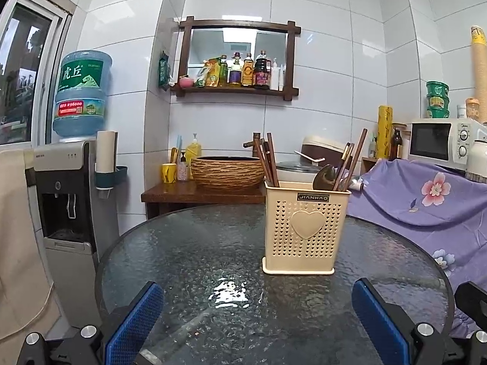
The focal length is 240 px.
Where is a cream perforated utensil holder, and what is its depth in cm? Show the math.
Location: (302, 230)
Edge pixels: (265, 227), (341, 230)
Size in the image = sqrt((341 - 265)^2 + (230 - 227)^2) = 76 px
Physical size: about 13.0 cm
Distance = focal length * physical size / size in the image = 240 * 13.0 / 76 = 41.1 cm
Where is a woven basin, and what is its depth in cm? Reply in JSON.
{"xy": [228, 171], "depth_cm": 100.7}
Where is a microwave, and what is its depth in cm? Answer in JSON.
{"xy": [438, 140], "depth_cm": 86.2}
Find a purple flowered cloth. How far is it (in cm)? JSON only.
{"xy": [450, 202], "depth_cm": 69.9}
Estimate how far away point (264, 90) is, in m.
1.23
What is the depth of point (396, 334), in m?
0.07
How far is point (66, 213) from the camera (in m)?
0.75
